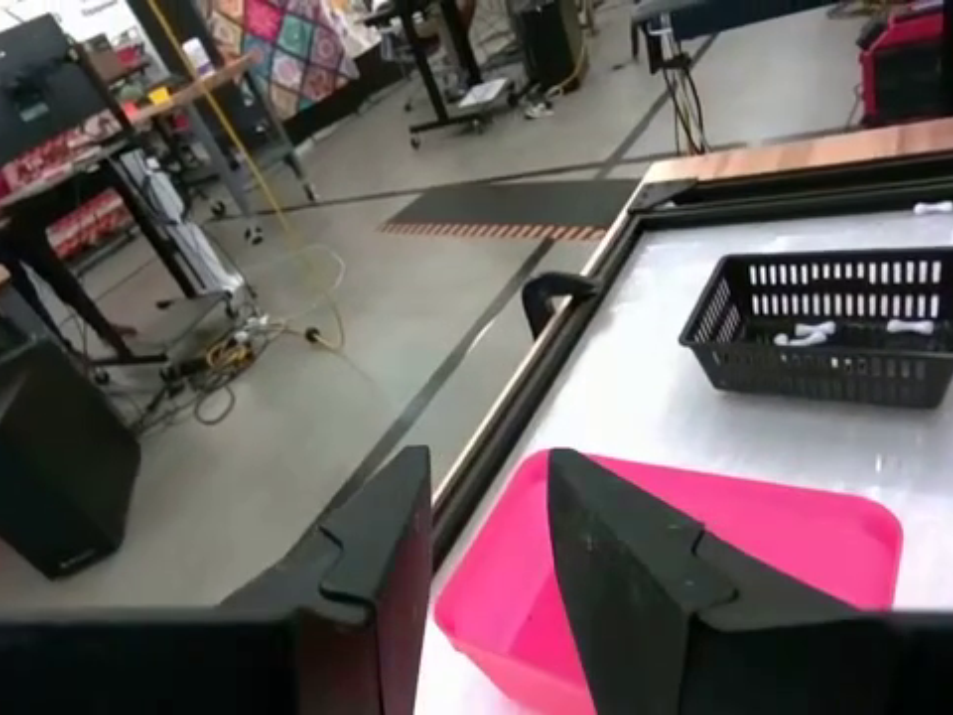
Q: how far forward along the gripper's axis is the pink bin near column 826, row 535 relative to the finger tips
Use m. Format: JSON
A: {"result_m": 0.16}
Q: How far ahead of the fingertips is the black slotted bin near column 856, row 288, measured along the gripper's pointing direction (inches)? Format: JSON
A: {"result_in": 13}
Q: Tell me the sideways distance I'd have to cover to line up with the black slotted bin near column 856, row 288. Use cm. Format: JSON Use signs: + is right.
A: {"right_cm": 28}
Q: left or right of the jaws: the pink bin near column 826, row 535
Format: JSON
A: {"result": "right"}
